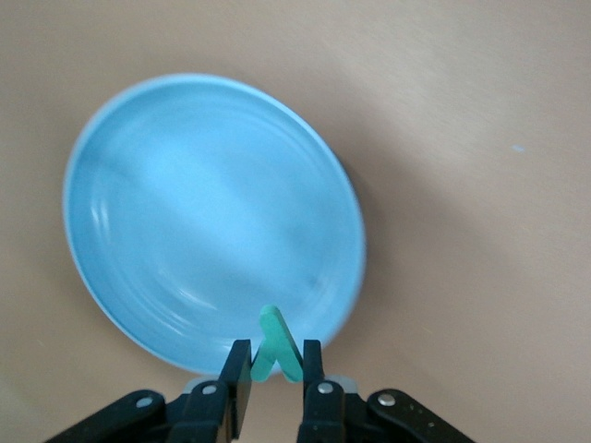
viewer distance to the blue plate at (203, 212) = 23.7 cm
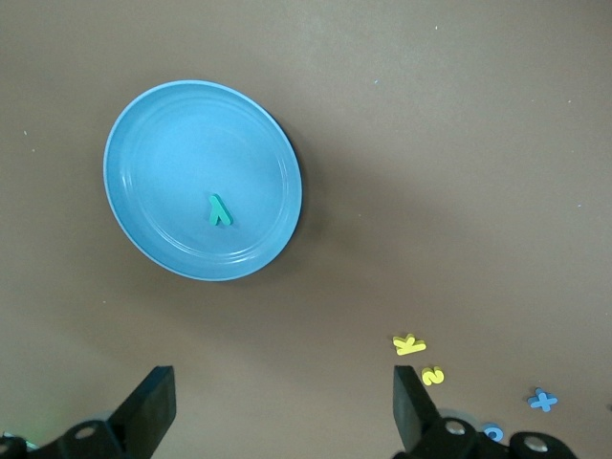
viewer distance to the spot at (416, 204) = 37.0 cm
